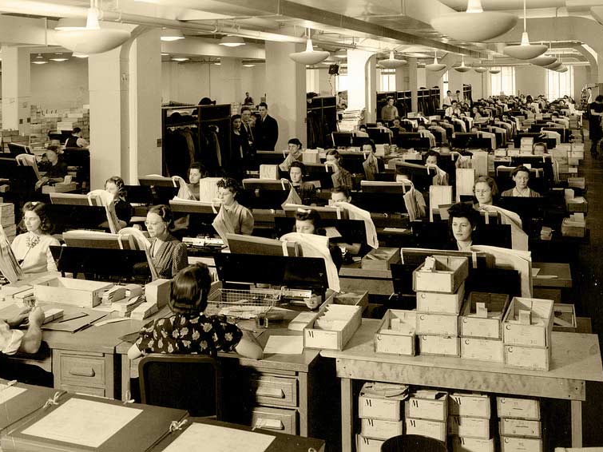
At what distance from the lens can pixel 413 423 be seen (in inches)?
147

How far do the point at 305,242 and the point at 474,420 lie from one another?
59.8 inches

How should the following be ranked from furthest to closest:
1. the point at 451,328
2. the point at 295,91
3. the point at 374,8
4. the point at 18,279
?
the point at 295,91 → the point at 374,8 → the point at 18,279 → the point at 451,328

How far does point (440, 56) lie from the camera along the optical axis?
81.3ft

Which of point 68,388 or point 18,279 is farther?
point 18,279

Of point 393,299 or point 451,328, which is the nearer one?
point 451,328

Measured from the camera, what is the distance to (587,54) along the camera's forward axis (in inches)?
952

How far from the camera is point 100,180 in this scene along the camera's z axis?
35.6ft

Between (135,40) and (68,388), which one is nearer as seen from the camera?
(68,388)

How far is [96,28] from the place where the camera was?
16.5 ft

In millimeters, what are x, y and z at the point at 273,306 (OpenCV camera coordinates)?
(-160, 458, 4652)

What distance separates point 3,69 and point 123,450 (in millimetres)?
15808

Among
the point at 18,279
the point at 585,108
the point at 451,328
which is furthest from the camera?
the point at 585,108

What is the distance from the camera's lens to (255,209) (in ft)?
28.7

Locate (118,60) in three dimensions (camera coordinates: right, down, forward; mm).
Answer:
(-2343, -2123, 10434)

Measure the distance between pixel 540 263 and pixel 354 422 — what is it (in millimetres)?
2516

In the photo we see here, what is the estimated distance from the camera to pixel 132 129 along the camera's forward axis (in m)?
10.8

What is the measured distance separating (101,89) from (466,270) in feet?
25.1

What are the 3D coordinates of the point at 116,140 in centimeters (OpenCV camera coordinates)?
(-244, -113, 1073)

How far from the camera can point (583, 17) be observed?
1638 centimetres

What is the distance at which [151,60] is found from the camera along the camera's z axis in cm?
1097

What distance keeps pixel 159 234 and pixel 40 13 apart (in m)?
3.46

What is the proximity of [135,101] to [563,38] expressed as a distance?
1005 centimetres
